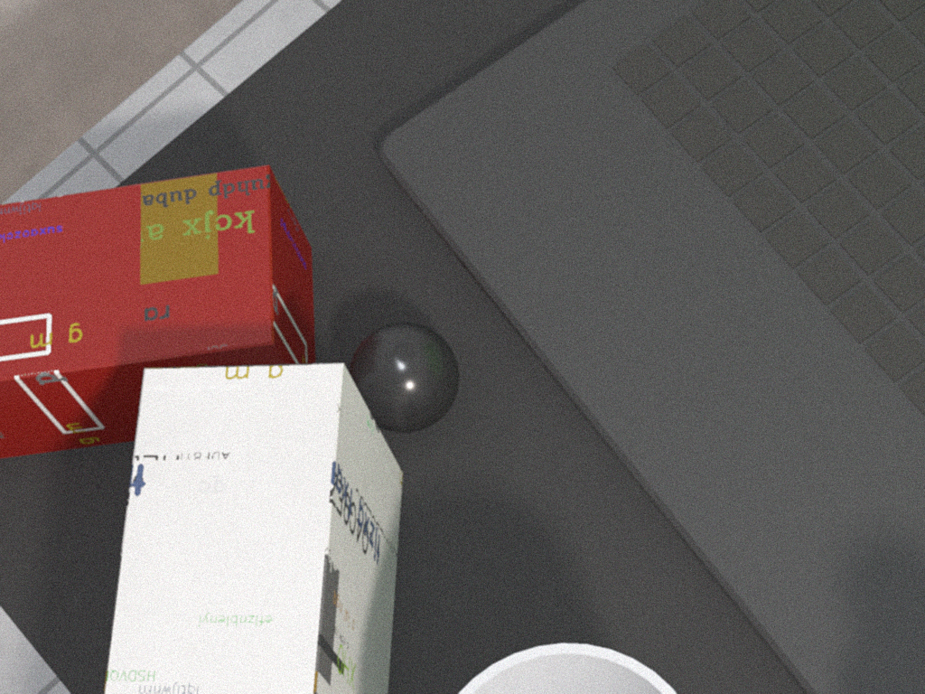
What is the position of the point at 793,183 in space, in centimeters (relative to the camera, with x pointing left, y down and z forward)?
(-12.1, -6.0, 77.3)

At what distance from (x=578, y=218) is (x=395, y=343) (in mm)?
91

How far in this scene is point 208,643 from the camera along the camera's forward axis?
2.117 ft

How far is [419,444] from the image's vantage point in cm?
76.9

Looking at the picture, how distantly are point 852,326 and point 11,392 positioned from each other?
0.297 metres

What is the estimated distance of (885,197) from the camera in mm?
764

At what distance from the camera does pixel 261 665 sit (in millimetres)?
639

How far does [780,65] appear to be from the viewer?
0.795 metres

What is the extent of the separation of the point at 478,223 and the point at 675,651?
17.8 cm

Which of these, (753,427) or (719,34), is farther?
(719,34)

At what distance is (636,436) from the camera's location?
2.438ft

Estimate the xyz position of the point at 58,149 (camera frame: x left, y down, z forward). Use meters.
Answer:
(0.234, -0.114, 1.224)

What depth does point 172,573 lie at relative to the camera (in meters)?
0.657

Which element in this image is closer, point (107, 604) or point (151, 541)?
point (151, 541)

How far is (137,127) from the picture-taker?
850mm

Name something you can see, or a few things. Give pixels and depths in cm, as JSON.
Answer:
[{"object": "ball", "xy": [406, 376], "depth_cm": 74.0}]

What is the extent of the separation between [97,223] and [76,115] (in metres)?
0.477

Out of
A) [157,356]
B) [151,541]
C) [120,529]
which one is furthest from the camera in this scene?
[120,529]
